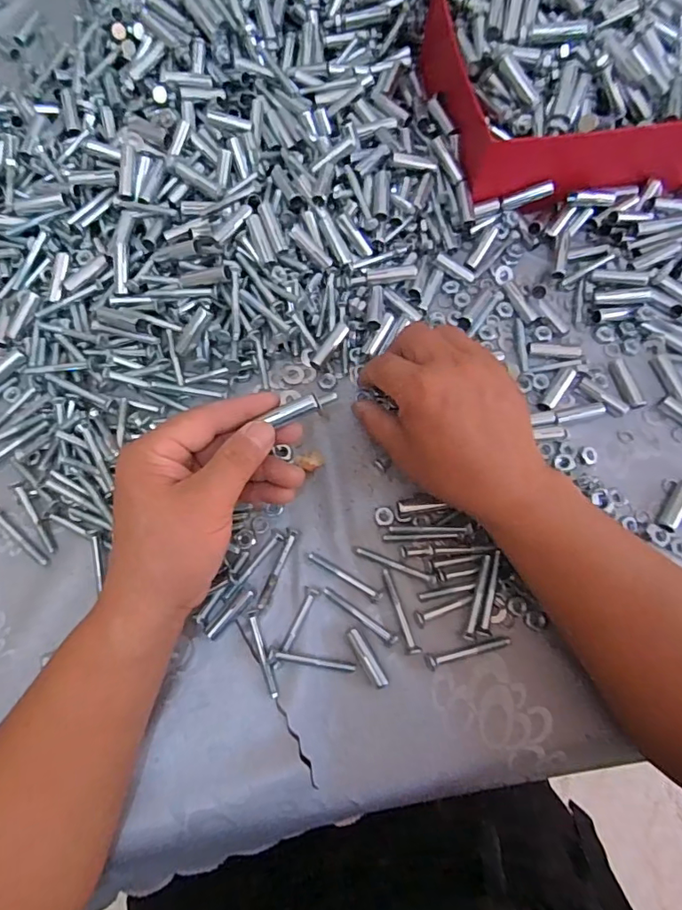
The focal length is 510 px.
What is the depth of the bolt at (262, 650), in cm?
33.2
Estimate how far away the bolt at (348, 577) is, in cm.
34.8
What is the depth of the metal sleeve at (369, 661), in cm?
33.0
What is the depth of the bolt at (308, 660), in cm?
32.6
